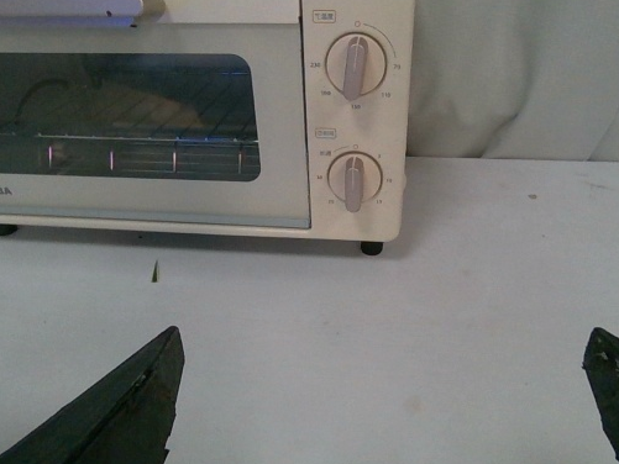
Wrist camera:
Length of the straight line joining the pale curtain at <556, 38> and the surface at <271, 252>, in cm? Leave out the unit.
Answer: 32.7
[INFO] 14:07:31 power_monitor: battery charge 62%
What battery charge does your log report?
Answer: The log reports a battery charge of 62%.
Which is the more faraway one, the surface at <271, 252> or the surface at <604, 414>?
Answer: surface at <271, 252>
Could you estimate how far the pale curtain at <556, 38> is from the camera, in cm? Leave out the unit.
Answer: 44.0
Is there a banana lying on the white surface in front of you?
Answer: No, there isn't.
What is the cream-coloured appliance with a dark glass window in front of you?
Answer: It is a toaster oven.
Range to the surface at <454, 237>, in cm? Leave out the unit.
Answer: 40.3
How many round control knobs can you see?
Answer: Two knobs.
